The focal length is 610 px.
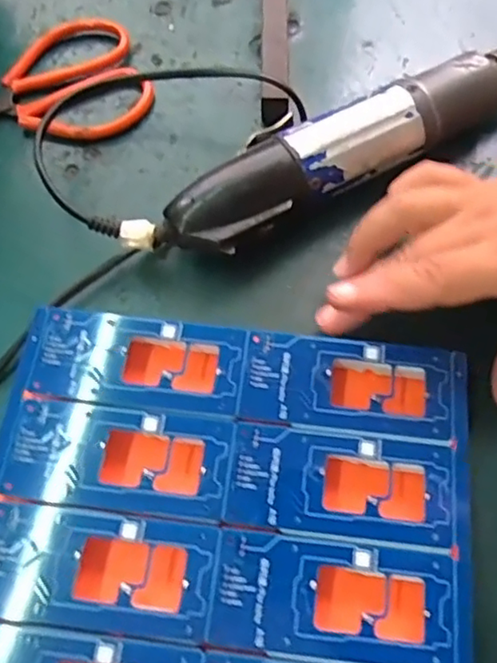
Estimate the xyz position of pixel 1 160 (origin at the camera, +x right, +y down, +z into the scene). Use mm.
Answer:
(-133, -93, 328)

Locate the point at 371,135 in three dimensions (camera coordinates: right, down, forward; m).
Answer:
(0.060, -0.096, 0.285)

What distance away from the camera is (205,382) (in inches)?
11.12

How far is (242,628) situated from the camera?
0.234 m

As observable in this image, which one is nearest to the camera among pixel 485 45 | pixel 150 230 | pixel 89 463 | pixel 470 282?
pixel 470 282

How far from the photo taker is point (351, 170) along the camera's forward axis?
28.9 centimetres

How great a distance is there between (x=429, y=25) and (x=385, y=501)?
0.282 m

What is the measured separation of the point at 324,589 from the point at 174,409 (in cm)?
9.4

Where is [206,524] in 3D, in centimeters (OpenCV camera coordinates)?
(-1.6, 7.4, 24.7)

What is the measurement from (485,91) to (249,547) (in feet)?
0.818

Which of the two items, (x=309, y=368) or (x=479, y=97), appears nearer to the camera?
(x=309, y=368)

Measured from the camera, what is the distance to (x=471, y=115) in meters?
0.306

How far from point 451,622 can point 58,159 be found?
28.3 centimetres

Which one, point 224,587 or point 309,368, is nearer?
point 224,587

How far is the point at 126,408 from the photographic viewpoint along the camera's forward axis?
26.4 cm

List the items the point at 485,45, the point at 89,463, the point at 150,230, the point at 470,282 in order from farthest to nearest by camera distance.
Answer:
the point at 485,45 → the point at 150,230 → the point at 89,463 → the point at 470,282

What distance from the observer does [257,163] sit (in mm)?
283

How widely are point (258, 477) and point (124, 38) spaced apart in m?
0.262

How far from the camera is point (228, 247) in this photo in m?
0.283

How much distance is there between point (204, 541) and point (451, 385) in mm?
120

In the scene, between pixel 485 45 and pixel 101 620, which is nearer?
pixel 101 620

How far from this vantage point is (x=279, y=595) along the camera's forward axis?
238mm

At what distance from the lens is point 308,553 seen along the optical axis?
24.2 centimetres
